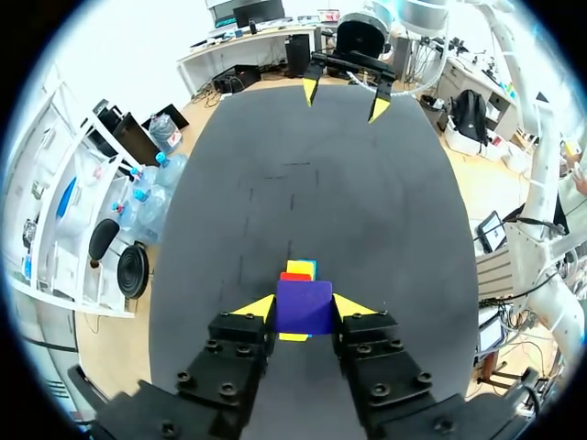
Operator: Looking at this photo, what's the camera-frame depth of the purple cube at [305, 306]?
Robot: approximately 0.096 m
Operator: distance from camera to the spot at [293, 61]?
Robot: approximately 1.677 m
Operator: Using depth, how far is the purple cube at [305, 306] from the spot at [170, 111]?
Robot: approximately 2.176 m
